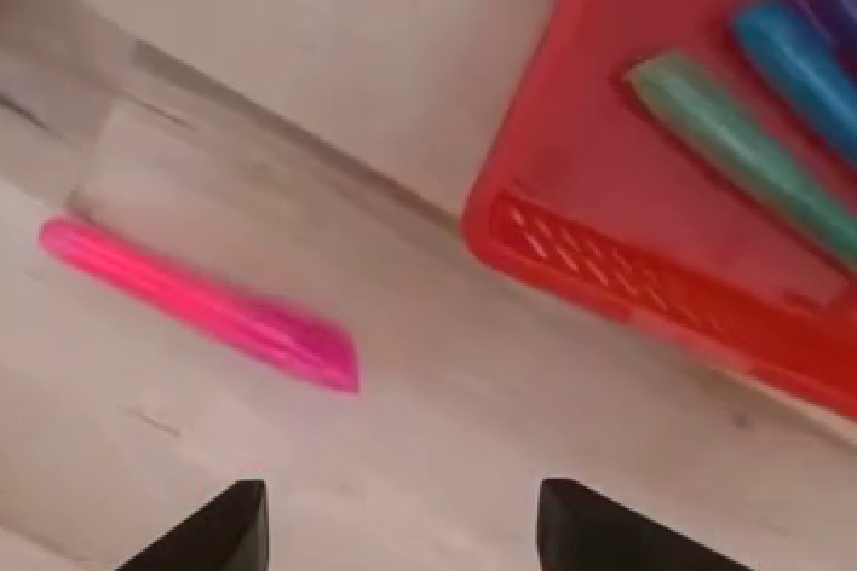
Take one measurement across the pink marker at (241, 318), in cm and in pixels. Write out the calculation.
Real size ≈ 8.8 cm
Opposite edges: (42, 231), (357, 369)
Size in pixels = sqrt((357 - 42)^2 + (369 - 231)^2) = 344 px
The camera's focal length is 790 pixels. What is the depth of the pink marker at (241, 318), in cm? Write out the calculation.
Distance from the camera = focal length * real size / size in pixels = 790 * 8.8 / 344 = 20.2 cm
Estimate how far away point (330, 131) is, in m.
0.195
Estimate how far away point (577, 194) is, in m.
0.198
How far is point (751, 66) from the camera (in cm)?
18.8
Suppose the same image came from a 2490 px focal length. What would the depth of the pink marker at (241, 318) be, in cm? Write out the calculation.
Distance from the camera = focal length * real size / size in pixels = 2490 * 8.8 / 344 = 63.7 cm
